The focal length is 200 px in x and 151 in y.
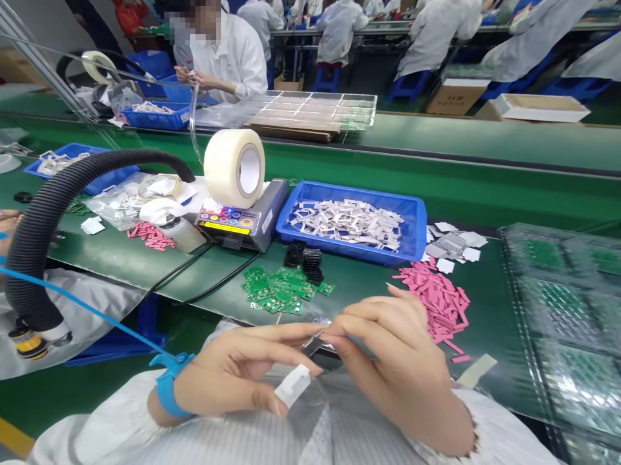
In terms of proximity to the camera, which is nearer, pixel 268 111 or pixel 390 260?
pixel 390 260

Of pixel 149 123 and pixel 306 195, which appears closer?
pixel 306 195

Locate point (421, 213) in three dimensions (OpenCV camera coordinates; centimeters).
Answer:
(19.8, -4.9, 43.5)

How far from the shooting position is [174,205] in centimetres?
28.6

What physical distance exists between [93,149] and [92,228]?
1.199ft

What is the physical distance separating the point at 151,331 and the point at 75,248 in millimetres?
707

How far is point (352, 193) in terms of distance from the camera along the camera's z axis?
0.466m

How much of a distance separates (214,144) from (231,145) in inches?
0.79

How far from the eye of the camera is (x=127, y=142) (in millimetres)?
875

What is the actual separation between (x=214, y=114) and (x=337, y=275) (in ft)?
3.038

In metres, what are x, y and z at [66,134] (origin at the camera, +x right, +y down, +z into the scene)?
(-2.128, -1.159, 1.292)

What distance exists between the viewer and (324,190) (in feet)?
1.561

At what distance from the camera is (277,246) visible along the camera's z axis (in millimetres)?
428

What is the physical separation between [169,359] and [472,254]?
0.529 m

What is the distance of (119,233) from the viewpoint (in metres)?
0.388

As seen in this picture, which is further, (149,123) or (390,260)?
(149,123)

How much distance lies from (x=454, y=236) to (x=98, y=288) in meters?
0.880

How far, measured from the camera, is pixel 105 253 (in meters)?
0.357

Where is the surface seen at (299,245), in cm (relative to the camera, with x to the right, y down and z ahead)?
(-2.3, 3.3, 40.1)

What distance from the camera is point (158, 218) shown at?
0.272m

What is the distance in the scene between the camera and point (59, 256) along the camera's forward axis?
334mm
